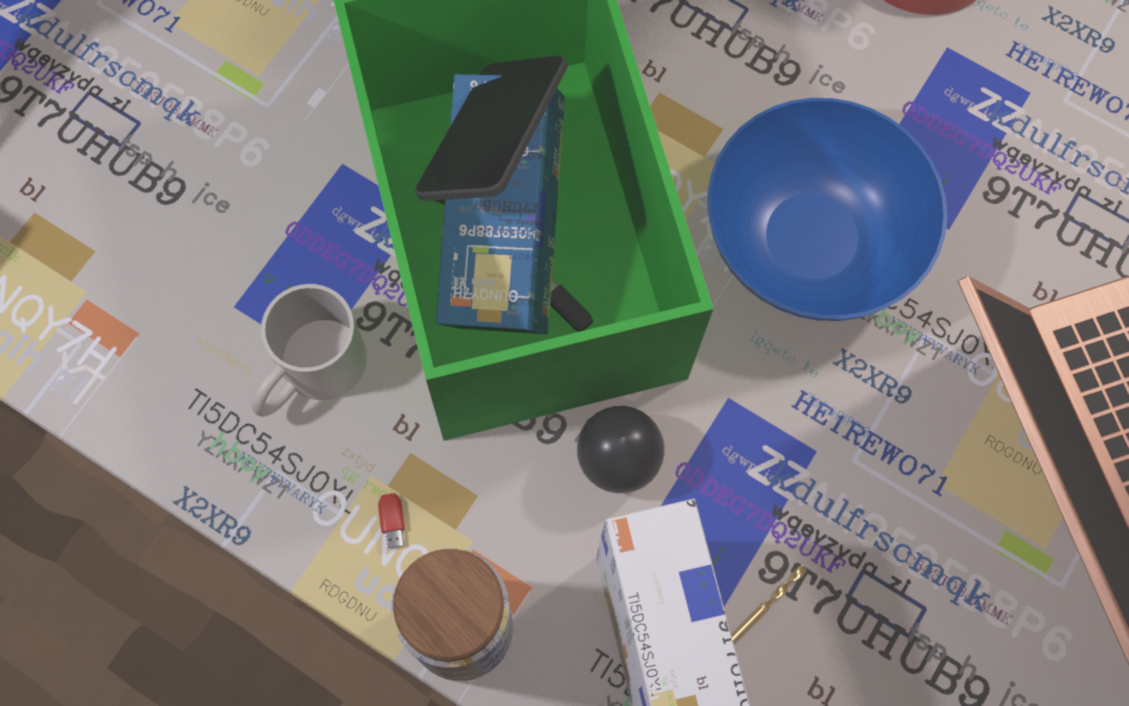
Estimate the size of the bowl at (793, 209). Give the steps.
True size ≈ 18.6 cm
Edges: (707, 209), (945, 209)
Apparent size = 945 - 707 = 238 px
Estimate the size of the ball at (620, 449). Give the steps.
True size ≈ 6.5 cm
Edges: (577, 449), (664, 449)
Apparent size = 664 - 577 = 87 px
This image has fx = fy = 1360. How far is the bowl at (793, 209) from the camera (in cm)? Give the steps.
Depth = focal length × true size / apparent size = 1360 × 18.6 / 238 = 106.3 cm
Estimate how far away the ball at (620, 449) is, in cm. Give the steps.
Depth = focal length × true size / apparent size = 1360 × 6.5 / 87 = 101.6 cm
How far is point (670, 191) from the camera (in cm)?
94.9
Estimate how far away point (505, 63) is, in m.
1.032
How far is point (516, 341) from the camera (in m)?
1.090
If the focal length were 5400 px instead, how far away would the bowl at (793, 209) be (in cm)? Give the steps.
Depth = focal length × true size / apparent size = 5400 × 18.6 / 238 = 422.0 cm
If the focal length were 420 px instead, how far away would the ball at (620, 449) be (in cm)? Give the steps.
Depth = focal length × true size / apparent size = 420 × 6.5 / 87 = 31.4 cm
